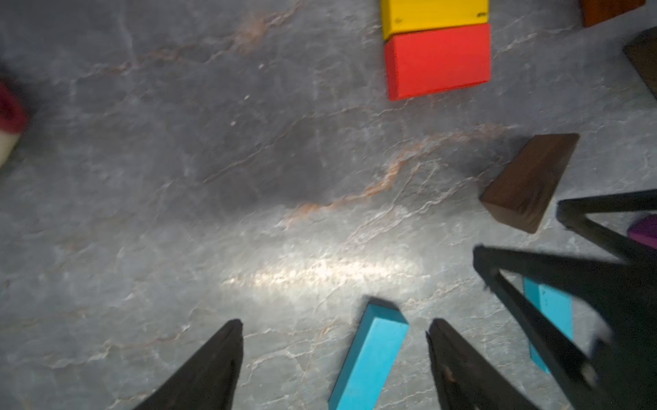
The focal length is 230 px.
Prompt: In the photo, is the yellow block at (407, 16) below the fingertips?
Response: No

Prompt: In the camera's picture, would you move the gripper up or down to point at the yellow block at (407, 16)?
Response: Up

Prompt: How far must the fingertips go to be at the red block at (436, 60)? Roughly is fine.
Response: Approx. 14 cm

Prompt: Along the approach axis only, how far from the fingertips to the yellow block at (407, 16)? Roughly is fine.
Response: Approx. 9 cm

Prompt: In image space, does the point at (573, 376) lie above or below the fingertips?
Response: Below

